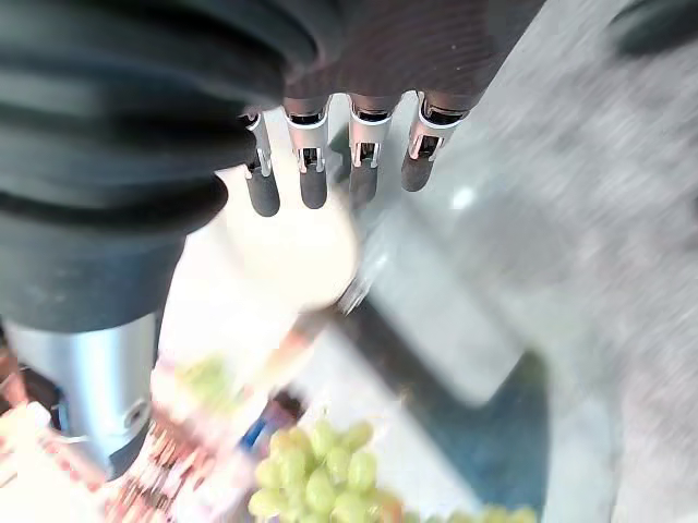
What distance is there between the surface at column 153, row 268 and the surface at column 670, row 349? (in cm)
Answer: 83.6
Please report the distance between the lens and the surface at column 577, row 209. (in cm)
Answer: 56.9
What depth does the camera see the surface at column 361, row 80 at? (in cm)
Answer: 7.6
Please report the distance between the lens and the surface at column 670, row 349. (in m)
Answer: 0.597
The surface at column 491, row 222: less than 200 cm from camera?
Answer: yes
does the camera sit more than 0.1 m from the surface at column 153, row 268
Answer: no
